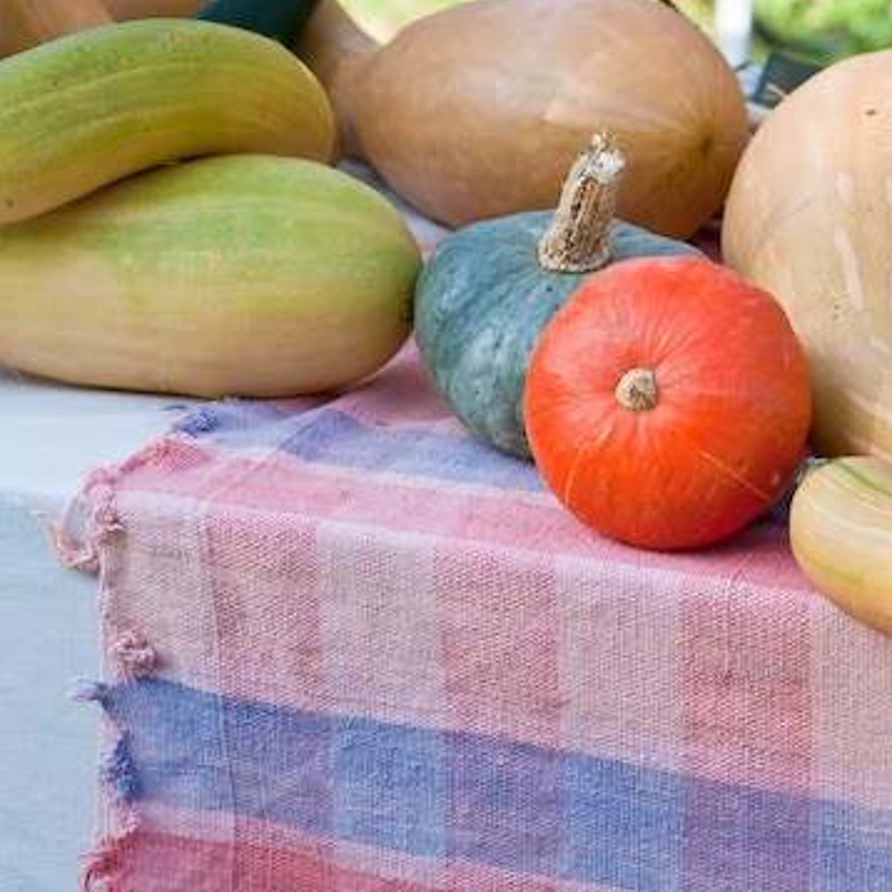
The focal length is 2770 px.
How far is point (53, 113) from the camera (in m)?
1.52
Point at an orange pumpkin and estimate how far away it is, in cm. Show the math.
Location: (669, 402)
Endpoints: (644, 546), (691, 257)
Apparent size = √((691 − 644)² + (546 − 257)²) = 293 px
True size ≈ 14.3 cm
Depth = focal length × true size ÷ apparent size = 2770 × 14.3 ÷ 293 = 135.2 cm
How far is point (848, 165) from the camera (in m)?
1.58
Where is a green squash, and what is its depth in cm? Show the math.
Location: (519, 292)
Endpoints: (442, 397), (621, 158)
Apparent size = √((621 − 442)² + (397 − 158)²) = 299 px
True size ≈ 16.1 cm
Depth = focal length × true size ÷ apparent size = 2770 × 16.1 ÷ 299 = 149.2 cm
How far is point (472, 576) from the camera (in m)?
1.38
